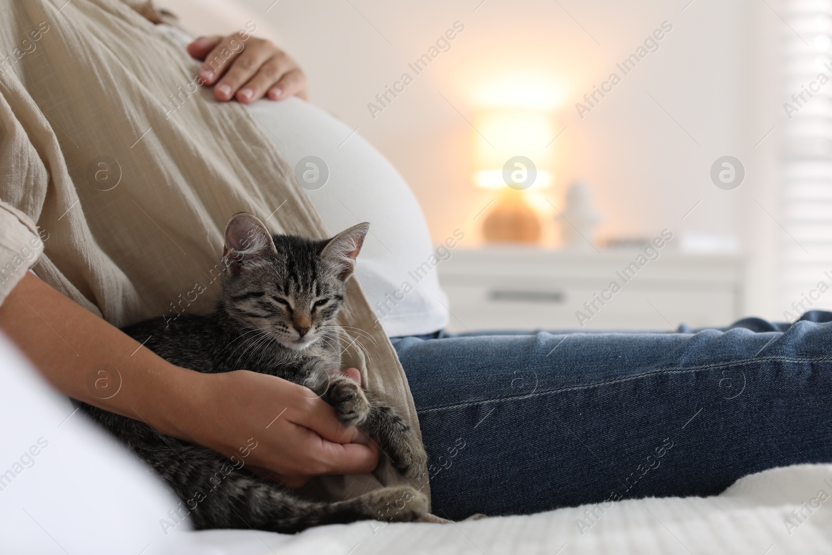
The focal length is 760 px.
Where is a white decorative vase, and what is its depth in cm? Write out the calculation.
Position in the image: (579, 218)
Opposite edges: (578, 249), (579, 181)
Size in the image = sqrt((579 - 578)^2 + (249 - 181)^2) = 68 px
Actual size ≈ 16.9 cm
Depth = focal length * actual size / size in the image = 760 * 16.9 / 68 = 188.9 cm
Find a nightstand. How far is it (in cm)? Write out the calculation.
Position in the image: (590, 288)
Opposite edges: (443, 288), (740, 291)
Size in the image = sqrt((740 - 443)^2 + (291 - 288)^2) = 297 px
Actual size ≈ 67.5 cm
Depth = focal length * actual size / size in the image = 760 * 67.5 / 297 = 172.7 cm
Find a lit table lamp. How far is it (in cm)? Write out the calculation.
Position in the image: (514, 170)
Opposite edges: (511, 241), (516, 108)
Size in the image = sqrt((516 - 511)^2 + (241 - 108)^2) = 133 px
Actual size ≈ 33.7 cm
Depth = focal length * actual size / size in the image = 760 * 33.7 / 133 = 192.6 cm
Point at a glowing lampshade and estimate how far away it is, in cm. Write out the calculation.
Position in the image: (511, 144)
Opposite edges: (476, 165), (551, 122)
Size in the image = sqrt((551 - 476)^2 + (165 - 122)^2) = 86 px
Actual size ≈ 22.0 cm
Depth = focal length * actual size / size in the image = 760 * 22.0 / 86 = 194.4 cm
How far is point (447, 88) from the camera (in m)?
2.045
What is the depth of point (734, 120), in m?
1.959
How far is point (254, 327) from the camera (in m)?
0.903
